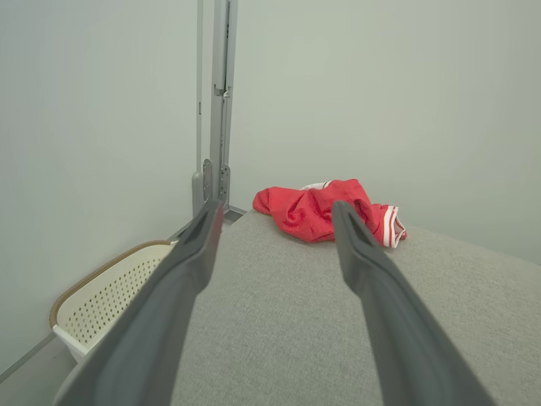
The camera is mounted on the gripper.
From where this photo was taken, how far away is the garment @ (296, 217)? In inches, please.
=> It's 16.1 inches away.
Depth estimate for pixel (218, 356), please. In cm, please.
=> Somewhere near 25.6 centimeters.
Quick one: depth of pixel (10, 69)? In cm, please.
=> That's 34.5 centimeters.
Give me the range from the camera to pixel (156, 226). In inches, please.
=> Approximately 29.1 inches.
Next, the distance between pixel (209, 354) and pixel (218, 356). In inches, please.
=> Looks like 0.3 inches.
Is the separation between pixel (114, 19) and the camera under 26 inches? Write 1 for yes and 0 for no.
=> 1
